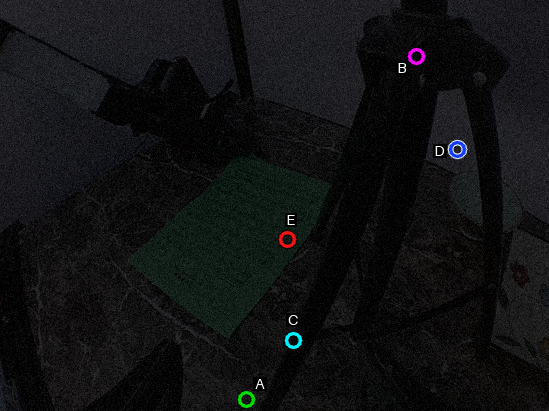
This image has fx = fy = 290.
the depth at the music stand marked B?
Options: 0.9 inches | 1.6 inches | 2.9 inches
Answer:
2.9 inches
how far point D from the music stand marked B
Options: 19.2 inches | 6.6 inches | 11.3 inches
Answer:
19.2 inches
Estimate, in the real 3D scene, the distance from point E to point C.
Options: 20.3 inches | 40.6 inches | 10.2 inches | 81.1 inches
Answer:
10.2 inches
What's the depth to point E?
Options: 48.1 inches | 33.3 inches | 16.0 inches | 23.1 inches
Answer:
16.0 inches
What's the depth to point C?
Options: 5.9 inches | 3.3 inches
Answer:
5.9 inches
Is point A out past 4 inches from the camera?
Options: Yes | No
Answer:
Yes
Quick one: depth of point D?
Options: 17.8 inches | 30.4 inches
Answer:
17.8 inches
